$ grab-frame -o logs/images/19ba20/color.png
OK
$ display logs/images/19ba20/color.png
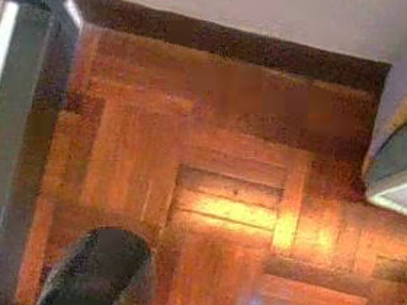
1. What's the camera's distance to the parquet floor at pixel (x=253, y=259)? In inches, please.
26.3 inches
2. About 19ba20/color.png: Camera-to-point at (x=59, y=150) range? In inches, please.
27.2 inches
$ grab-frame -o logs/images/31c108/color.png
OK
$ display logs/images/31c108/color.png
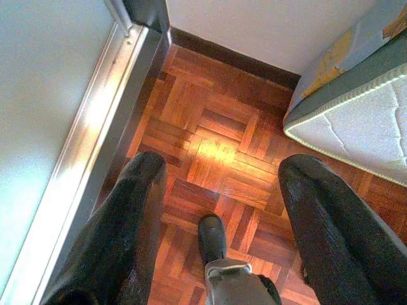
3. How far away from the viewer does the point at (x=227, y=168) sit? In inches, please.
27.1 inches
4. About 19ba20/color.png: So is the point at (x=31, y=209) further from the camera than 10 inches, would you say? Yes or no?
yes
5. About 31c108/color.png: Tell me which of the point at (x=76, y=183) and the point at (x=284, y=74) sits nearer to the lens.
the point at (x=76, y=183)
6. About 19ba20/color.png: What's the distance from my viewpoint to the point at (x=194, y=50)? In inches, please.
27.7 inches
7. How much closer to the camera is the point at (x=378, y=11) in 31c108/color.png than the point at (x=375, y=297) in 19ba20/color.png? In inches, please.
13.7 inches
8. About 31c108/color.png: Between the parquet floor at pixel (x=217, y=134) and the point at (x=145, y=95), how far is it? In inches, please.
8.2 inches
